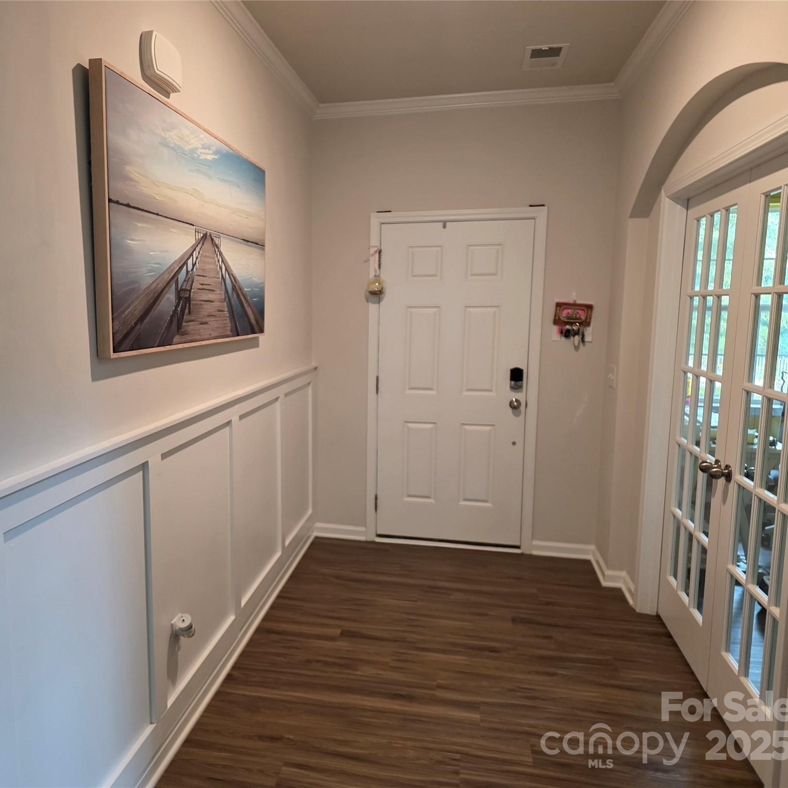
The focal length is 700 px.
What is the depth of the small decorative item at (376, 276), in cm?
430.6
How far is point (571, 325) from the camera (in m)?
4.09
